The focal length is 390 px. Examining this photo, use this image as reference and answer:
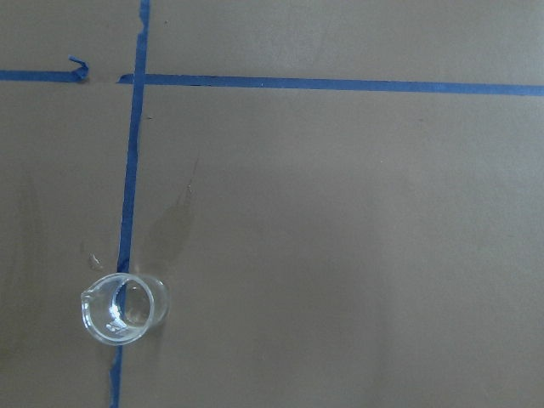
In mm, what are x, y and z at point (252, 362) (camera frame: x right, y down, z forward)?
(-17, 134, 329)

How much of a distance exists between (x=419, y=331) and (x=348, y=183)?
5.59 inches

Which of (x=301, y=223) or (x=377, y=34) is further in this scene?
(x=377, y=34)

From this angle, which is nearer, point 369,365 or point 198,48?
point 369,365

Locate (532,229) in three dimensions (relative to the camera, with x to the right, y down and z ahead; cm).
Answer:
(23.3, 2.5, 35.3)

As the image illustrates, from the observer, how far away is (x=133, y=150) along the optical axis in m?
0.353

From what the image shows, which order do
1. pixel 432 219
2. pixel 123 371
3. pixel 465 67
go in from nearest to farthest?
1. pixel 123 371
2. pixel 432 219
3. pixel 465 67

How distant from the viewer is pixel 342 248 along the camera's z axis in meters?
0.345

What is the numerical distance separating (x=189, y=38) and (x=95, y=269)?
0.745 feet

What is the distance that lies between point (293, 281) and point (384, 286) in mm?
79

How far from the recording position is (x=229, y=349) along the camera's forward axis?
1.084 ft

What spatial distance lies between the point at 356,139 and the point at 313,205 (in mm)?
73

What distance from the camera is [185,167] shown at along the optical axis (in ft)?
1.154

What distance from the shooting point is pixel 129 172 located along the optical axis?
0.350 metres

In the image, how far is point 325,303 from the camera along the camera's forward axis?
338 millimetres

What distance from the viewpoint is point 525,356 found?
0.336 metres

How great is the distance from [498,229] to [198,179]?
0.272m

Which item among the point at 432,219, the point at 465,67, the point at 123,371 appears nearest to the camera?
the point at 123,371

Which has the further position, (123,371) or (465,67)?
(465,67)

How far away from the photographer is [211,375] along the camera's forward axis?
12.88 inches

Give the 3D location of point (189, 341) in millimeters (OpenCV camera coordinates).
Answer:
(-70, 117, 331)

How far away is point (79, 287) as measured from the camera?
0.334m

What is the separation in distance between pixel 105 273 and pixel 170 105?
159 millimetres
